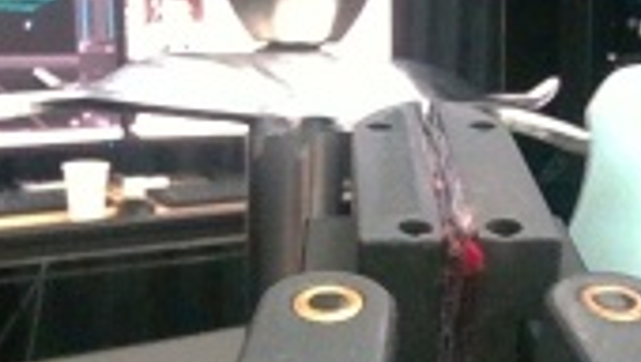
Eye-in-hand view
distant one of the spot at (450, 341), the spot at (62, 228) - the spot at (62, 228)
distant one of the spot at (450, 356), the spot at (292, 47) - the spot at (292, 47)
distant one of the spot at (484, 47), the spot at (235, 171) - the spot at (484, 47)
